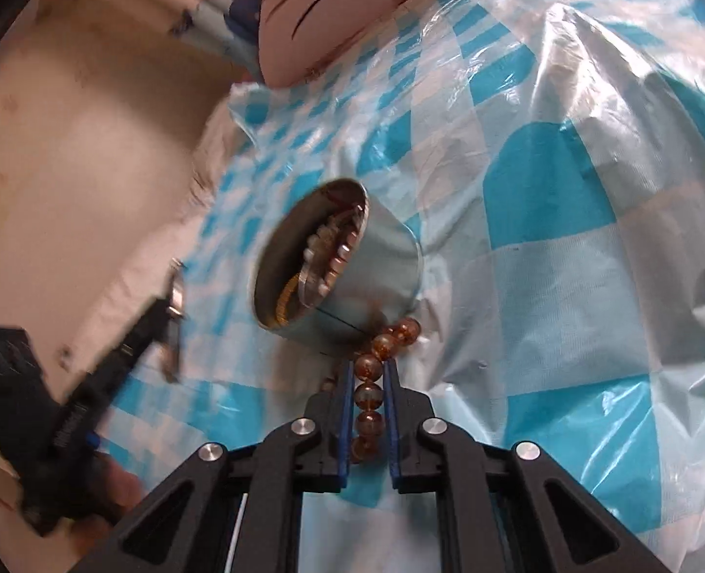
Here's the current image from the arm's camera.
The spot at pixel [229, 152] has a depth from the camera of 644 millimeters.
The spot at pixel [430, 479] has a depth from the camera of 62 millimeters.
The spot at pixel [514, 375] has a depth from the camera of 92 millimeters.
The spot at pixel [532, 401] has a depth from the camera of 84 millimeters.
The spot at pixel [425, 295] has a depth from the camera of 144 millimeters.
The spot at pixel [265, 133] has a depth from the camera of 615 millimeters.
